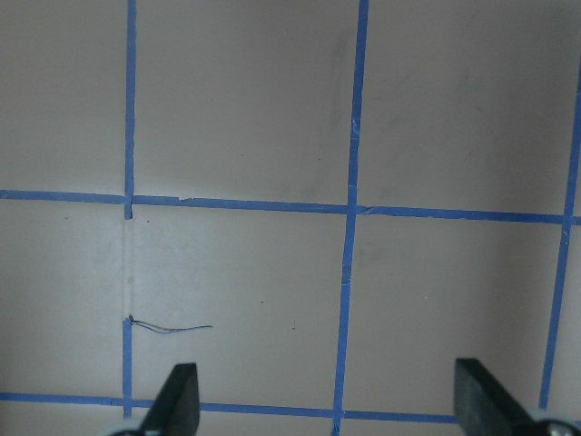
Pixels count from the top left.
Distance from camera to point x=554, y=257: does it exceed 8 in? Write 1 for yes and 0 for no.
1
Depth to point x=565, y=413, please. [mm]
About 495 mm from the camera.
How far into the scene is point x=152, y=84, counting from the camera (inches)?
Depth: 18.0 in.
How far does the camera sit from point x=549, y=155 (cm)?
Somewhere near 46.0 cm.
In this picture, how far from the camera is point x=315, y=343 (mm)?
Somewhere near 488 mm.
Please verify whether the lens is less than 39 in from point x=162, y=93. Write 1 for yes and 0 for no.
1
